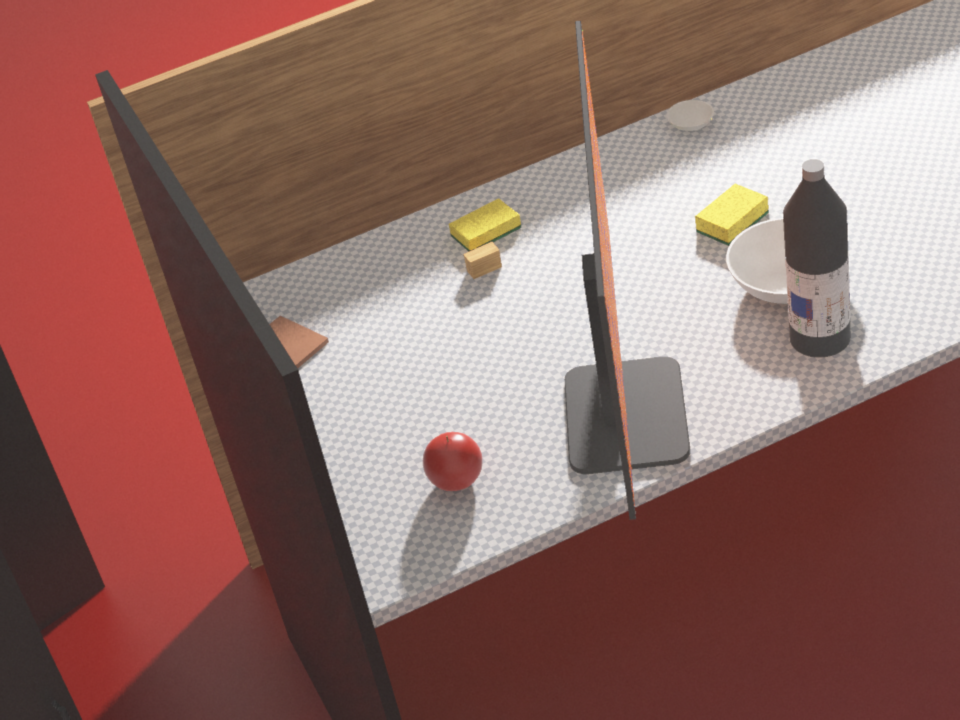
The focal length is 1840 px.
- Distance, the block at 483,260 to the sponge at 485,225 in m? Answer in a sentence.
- The distance of the block at 483,260 from the sponge at 485,225 is about 0.09m.
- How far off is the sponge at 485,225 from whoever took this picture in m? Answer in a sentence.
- The estimated depth of the sponge at 485,225 from the camera is 2.97m.
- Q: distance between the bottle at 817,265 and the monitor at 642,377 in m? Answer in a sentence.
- Measured in 3D, the distance from the bottle at 817,265 to the monitor at 642,377 is 0.31m.
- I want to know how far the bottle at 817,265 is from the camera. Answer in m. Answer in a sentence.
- The distance between the lens and the bottle at 817,265 is 2.54m.
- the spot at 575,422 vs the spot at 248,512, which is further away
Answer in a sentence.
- Looking at the spot at 575,422 and the spot at 248,512, the one further back is the spot at 248,512.
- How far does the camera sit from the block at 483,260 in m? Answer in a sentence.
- The block at 483,260 lies at roughly 2.90m from the camera.
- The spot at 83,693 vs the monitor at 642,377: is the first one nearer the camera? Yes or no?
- no
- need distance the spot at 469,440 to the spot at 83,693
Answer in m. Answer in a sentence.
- The real-world distance between the spot at 469,440 and the spot at 83,693 is approximately 1.33m.
